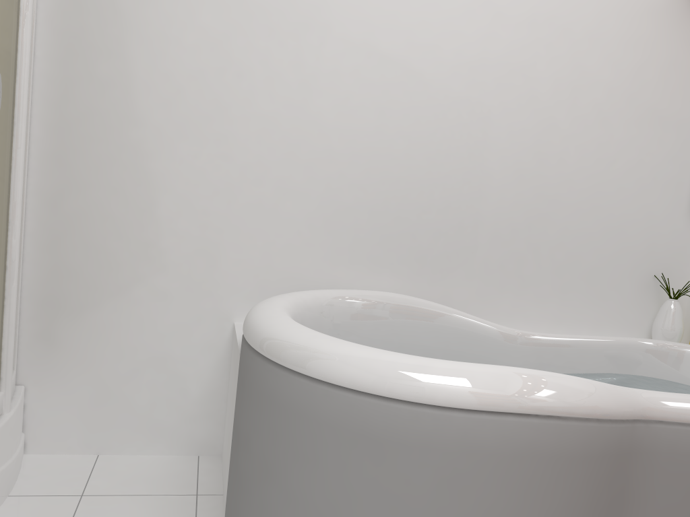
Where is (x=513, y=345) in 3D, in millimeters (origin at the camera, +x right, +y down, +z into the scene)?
(575, 296, 2043)

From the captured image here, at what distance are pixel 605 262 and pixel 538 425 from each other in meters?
1.38

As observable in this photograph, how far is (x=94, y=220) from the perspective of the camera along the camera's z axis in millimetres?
1938

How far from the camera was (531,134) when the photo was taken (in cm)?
224

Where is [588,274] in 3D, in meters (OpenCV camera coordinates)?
(0.96, 0.07, 2.37)

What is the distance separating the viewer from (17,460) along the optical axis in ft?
5.91

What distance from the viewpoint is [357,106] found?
2.08 metres

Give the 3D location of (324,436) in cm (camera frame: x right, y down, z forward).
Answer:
(-4, 37, 124)

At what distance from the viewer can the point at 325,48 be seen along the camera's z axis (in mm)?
2031

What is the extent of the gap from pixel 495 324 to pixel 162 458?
4.06 ft

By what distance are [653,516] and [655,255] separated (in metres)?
1.25

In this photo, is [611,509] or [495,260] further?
[495,260]

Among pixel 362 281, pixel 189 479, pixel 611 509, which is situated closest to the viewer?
pixel 611 509

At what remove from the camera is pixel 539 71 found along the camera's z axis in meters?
2.21

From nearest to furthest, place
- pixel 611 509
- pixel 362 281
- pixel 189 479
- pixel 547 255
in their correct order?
pixel 611 509 → pixel 189 479 → pixel 362 281 → pixel 547 255

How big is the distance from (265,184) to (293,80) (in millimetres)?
364

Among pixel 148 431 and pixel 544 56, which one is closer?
pixel 148 431

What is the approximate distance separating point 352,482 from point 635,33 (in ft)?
6.60

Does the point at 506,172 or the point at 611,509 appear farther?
the point at 506,172

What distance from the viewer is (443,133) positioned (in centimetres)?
216

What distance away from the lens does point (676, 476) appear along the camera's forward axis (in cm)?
147

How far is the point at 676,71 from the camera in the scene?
7.66 feet

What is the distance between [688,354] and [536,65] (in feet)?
3.90
